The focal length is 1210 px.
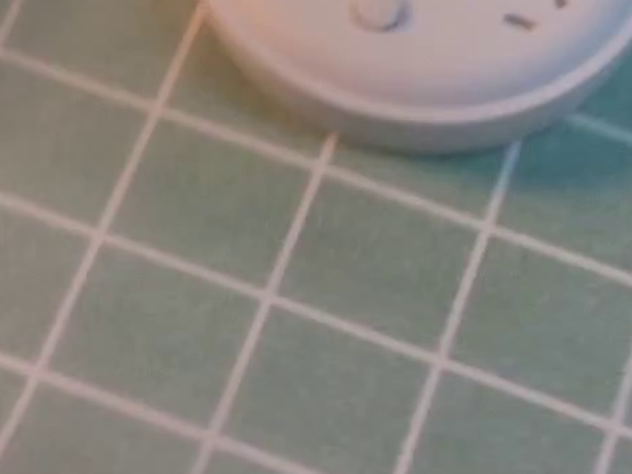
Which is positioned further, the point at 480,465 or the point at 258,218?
the point at 258,218

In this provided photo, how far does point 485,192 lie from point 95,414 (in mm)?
117

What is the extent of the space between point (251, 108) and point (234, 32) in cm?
2.7

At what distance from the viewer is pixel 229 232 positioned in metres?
0.328

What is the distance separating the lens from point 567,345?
0.315 meters

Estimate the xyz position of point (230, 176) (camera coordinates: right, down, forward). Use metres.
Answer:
(-0.023, -0.016, 0.332)

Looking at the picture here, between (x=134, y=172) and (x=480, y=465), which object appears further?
(x=134, y=172)

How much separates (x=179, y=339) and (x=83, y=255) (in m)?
0.035

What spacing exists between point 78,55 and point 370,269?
101 millimetres

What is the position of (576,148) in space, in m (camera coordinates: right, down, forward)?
(0.072, -0.024, 0.329)

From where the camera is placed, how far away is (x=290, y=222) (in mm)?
328

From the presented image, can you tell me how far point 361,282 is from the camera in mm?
322

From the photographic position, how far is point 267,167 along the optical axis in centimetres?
33.2

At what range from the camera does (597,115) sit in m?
0.332

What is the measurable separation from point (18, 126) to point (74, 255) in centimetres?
4.0

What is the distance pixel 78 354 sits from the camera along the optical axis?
32.1 centimetres

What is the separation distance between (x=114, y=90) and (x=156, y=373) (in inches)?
3.15

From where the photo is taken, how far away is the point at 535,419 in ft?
1.017

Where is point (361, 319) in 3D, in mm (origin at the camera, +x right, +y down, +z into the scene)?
(12, 22, 319)

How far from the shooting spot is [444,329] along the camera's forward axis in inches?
12.50
